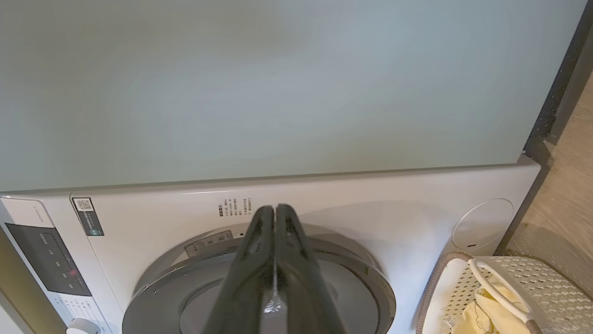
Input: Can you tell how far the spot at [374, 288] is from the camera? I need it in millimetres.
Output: 478 millimetres.
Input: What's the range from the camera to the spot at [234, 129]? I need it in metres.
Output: 0.351 metres.
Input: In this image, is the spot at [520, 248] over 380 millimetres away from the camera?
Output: Yes.
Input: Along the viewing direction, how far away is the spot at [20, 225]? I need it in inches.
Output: 14.9 inches.
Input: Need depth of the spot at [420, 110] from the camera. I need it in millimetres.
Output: 387 millimetres.
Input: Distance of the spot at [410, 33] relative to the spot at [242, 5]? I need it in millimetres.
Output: 183 millimetres.
